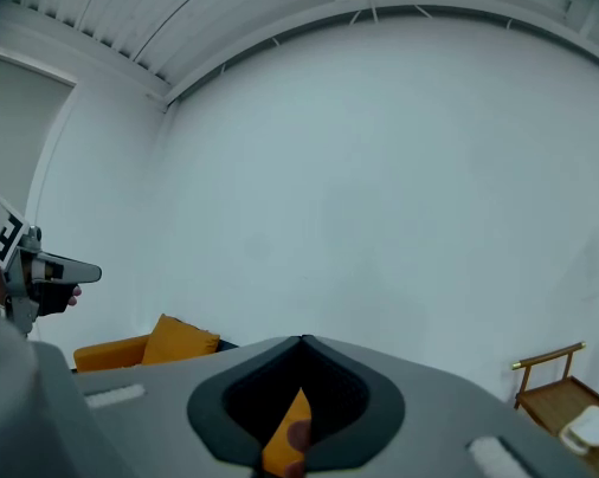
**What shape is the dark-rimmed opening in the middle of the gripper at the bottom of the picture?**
Roughly a diamond

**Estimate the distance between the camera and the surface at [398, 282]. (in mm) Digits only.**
587

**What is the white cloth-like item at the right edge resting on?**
The seat of the wooden chair

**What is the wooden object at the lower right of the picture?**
A wooden chair

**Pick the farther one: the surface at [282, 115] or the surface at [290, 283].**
surface at [282, 115]

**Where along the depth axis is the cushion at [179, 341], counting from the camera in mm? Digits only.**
700

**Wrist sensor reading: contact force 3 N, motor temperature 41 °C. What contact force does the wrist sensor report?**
The wrist sensor reports a contact force of 3 N.

